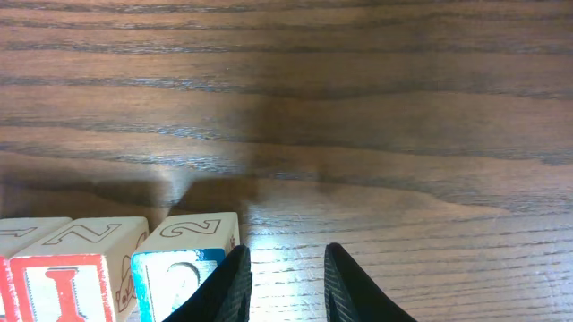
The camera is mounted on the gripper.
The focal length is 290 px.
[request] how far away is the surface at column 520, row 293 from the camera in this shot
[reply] 12.9 centimetres.
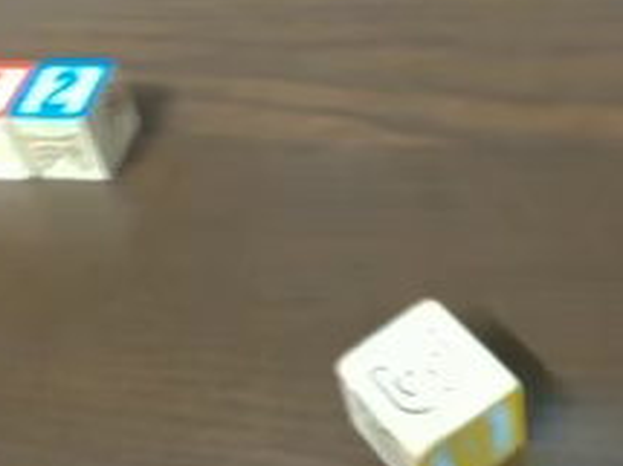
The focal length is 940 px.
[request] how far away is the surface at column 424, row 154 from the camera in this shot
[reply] 30.2 centimetres.
